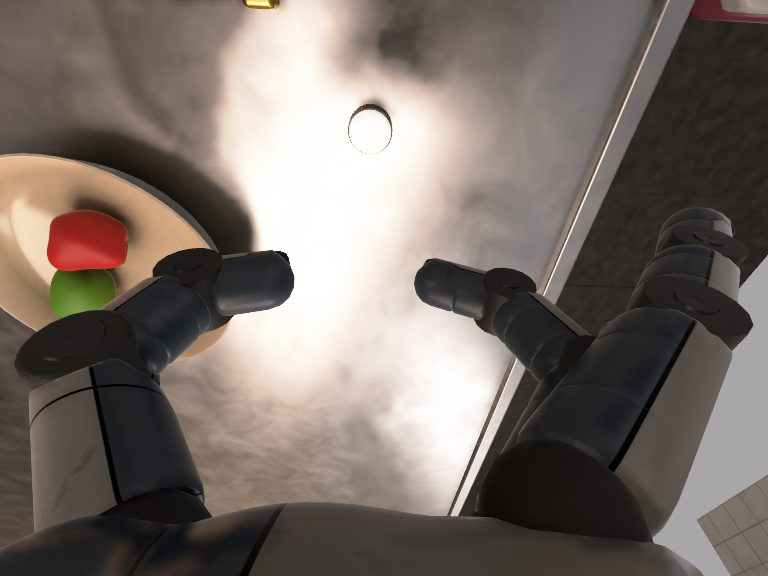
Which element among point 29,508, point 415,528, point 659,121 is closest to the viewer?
point 415,528

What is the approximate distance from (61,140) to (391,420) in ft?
1.608

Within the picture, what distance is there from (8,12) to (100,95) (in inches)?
2.39

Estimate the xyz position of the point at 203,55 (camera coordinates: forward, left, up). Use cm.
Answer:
(25.0, 12.6, 16.3)

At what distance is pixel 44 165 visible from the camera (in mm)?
273

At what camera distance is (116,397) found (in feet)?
0.228

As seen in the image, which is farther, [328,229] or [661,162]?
[661,162]

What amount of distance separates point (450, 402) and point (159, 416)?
48.5 centimetres

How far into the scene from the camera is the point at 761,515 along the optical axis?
2631 millimetres

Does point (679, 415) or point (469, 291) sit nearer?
point (679, 415)

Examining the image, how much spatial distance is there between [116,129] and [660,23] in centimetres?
39.6

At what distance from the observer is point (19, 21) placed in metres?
0.237

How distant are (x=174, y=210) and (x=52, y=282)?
6.23 inches

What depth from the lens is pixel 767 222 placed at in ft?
4.286

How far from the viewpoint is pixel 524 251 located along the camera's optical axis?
354mm

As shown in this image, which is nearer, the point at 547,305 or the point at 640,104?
the point at 547,305

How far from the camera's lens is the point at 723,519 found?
290.8 cm

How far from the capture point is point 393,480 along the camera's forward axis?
670 millimetres

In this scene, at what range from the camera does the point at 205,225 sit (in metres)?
0.333

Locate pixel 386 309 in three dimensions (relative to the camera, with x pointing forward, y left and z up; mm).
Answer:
(401, -3, -24)

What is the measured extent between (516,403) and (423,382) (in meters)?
1.754

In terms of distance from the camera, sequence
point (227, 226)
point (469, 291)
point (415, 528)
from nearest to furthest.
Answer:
point (415, 528)
point (469, 291)
point (227, 226)

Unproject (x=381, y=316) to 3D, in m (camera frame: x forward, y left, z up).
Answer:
(0.407, 0.003, -0.033)
